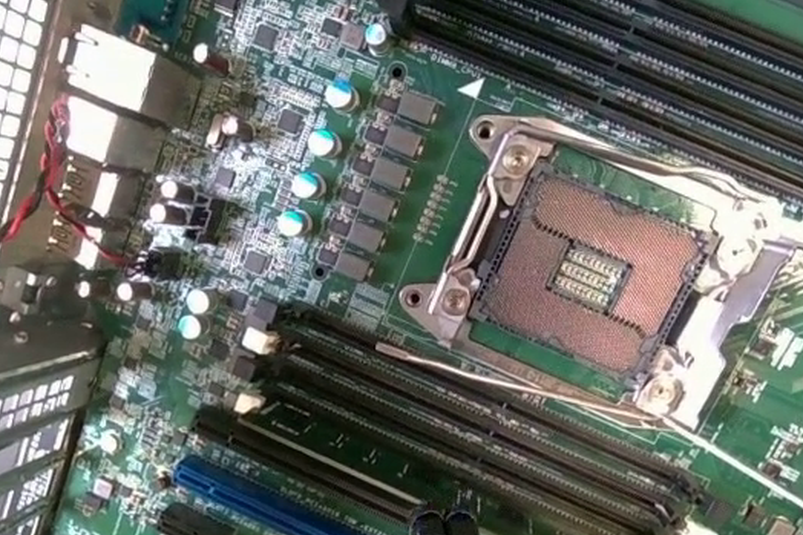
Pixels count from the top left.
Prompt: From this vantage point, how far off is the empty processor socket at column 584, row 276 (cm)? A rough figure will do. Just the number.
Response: 19

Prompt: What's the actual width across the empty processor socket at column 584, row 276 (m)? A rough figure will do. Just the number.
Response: 0.06

